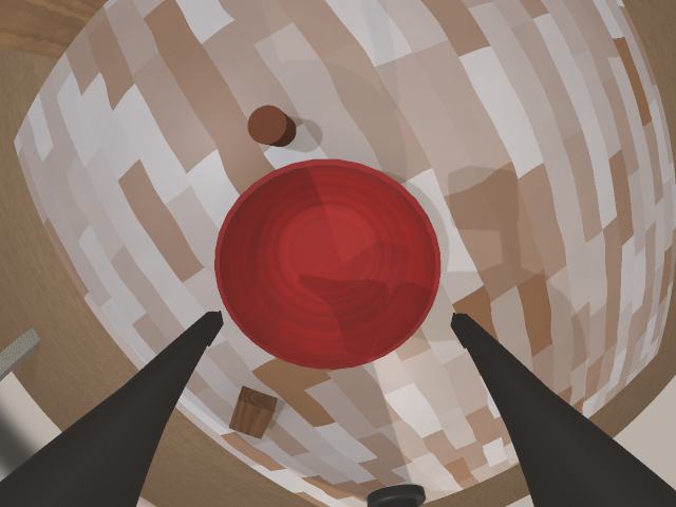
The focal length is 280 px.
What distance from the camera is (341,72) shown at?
0.489ft

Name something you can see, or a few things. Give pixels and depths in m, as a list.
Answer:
- bowl (327,264): 0.186 m
- block (252,412): 0.217 m
- cylinder (271,127): 0.129 m

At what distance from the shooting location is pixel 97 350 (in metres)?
1.242

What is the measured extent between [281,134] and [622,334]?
1.465 ft

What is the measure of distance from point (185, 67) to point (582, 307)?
1.320ft

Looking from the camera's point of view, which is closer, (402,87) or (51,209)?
(402,87)

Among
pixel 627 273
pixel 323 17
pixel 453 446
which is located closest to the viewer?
pixel 323 17

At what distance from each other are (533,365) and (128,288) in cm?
39.8

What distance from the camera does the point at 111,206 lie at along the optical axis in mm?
175

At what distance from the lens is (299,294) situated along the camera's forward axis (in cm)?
19.0

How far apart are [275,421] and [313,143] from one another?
25.8cm

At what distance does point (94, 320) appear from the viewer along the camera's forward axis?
3.827 feet

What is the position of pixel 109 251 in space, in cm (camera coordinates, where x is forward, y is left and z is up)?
(18.7, 19.8, 0.1)

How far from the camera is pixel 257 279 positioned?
17.4 cm

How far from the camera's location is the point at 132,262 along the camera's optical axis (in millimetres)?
190

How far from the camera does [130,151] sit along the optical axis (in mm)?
161

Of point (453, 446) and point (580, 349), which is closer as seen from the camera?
point (580, 349)

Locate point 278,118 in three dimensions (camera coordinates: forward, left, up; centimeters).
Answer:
(12.8, 3.0, 6.7)
